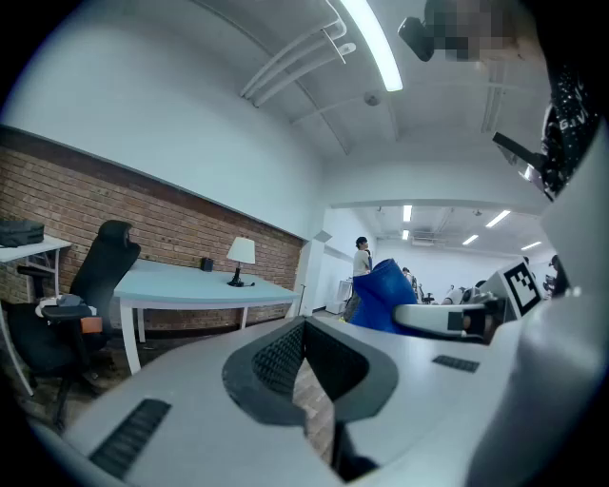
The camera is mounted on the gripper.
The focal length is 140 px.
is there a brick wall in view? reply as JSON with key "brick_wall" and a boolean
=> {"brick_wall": true}
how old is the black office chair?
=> Can't tell the chair's age from a photo.
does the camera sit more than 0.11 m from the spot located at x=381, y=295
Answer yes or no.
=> yes
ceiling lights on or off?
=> switched on
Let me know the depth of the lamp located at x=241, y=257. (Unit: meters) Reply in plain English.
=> Looks like 0.97 m.
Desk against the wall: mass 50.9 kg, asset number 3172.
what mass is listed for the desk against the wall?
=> The listed mass of the desk is 50.9 kg.
